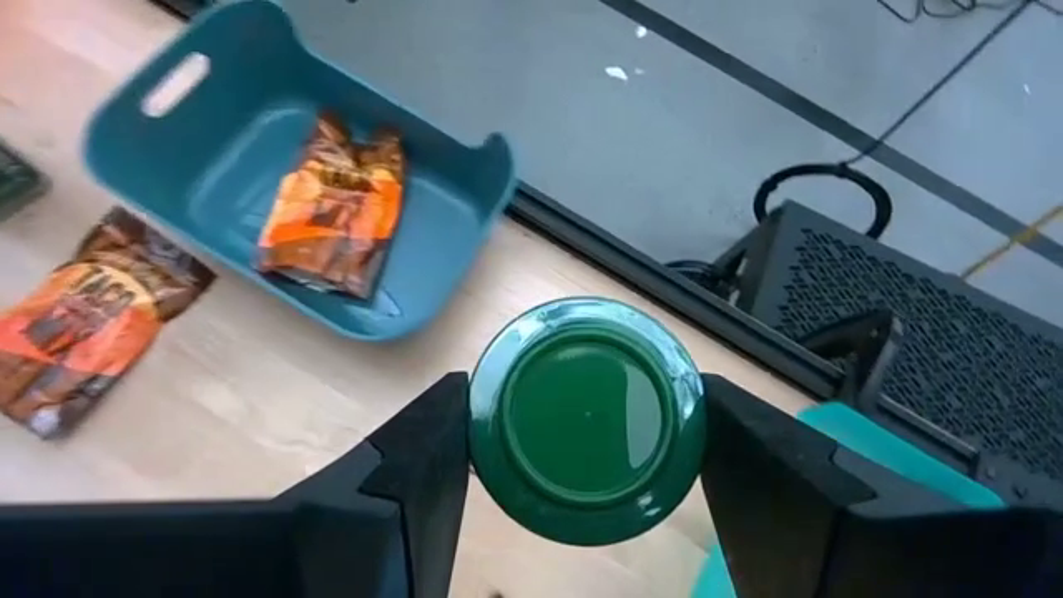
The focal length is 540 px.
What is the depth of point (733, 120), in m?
1.500
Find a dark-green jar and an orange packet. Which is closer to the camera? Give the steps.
Dark-green jar: at (585, 421), depth ≈ 9.3 cm
Orange packet: at (333, 201), depth ≈ 34.3 cm
Compare the depths: 9.3 < 34.3
Answer: dark-green jar
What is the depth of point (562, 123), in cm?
141.4
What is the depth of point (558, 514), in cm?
9.1
